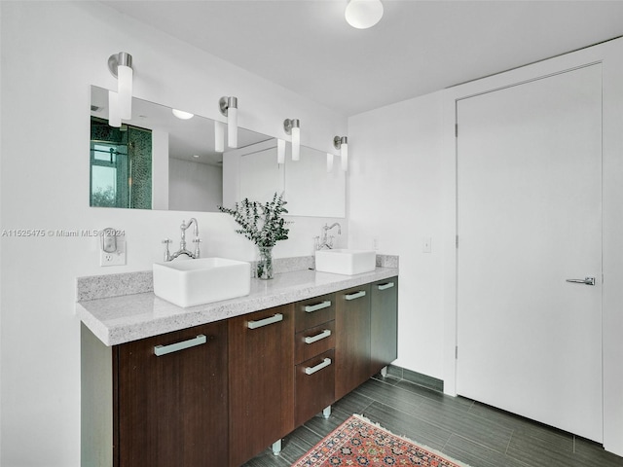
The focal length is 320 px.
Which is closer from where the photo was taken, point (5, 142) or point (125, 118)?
point (5, 142)

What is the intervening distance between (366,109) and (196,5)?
162 cm

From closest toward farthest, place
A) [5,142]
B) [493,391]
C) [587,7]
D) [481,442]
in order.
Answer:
[5,142] → [587,7] → [481,442] → [493,391]

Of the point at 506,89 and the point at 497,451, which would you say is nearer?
the point at 497,451

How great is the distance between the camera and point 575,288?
1.86 metres

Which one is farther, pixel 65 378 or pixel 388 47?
pixel 388 47

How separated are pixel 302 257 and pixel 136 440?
61.1 inches

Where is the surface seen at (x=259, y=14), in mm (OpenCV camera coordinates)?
(-256, -1078, 1554)

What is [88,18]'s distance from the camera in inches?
56.4

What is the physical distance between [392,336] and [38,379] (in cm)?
218

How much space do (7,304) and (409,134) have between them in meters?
2.59

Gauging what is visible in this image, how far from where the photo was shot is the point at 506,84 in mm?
2078

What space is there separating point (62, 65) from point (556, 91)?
8.61 ft

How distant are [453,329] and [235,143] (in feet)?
6.48

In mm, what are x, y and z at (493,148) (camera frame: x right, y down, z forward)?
(1230, -577, 2145)

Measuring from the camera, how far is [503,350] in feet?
6.93

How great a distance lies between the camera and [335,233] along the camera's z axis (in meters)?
2.79

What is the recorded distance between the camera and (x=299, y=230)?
2.49 m

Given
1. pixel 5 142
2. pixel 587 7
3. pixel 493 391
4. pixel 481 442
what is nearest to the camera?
pixel 5 142

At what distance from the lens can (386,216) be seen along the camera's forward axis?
2.66 m

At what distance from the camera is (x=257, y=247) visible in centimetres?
210

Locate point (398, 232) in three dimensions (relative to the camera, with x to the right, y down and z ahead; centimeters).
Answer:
(71, -1, 259)

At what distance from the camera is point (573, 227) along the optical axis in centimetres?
186
